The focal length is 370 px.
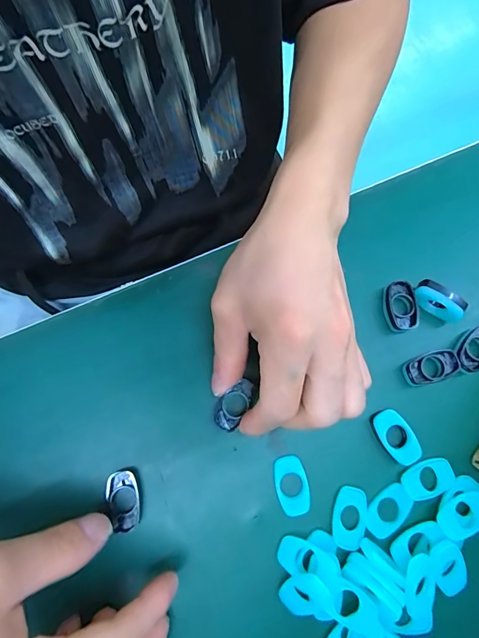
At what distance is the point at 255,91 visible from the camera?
26.5 cm

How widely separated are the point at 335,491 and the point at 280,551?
0.05 m

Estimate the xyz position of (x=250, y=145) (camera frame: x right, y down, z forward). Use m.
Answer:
(0.009, -0.137, 0.295)

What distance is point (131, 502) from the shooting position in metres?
0.22

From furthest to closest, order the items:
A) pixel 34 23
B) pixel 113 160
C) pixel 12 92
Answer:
pixel 113 160, pixel 12 92, pixel 34 23

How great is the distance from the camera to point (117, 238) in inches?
12.31

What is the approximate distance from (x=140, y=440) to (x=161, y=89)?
0.23m

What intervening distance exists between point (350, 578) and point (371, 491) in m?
0.05

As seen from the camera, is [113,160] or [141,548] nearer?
[141,548]

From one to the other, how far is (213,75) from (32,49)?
109mm

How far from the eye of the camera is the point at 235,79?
256 mm

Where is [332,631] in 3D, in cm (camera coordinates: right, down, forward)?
(5.0, 16.7, 20.0)

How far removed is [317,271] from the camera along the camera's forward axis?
0.616 feet

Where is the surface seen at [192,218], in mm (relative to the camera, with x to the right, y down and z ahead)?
(-42, -91, 340)

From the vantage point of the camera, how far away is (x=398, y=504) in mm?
220

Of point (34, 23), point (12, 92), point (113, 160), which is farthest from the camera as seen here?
point (113, 160)

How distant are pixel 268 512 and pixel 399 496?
3.06 inches

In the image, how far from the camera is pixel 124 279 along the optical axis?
362 millimetres

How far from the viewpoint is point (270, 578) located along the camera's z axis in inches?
8.25

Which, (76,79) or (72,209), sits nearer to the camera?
(76,79)

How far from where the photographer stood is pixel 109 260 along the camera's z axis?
0.35 metres

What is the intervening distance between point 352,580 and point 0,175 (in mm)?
319

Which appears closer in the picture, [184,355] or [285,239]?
[285,239]
